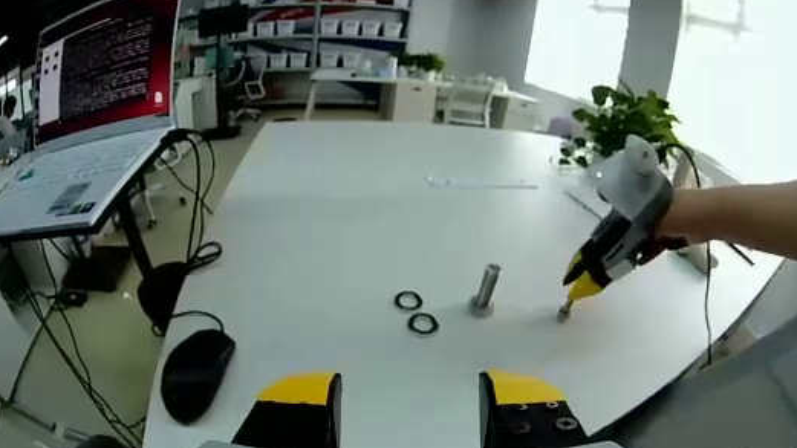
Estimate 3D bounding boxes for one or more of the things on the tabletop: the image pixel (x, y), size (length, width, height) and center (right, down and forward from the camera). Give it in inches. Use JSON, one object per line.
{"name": "black computer mouse", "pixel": [191, 375], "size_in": [3.9, 2.3, 1.1], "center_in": [-7.7, 5.7, 9.7]}

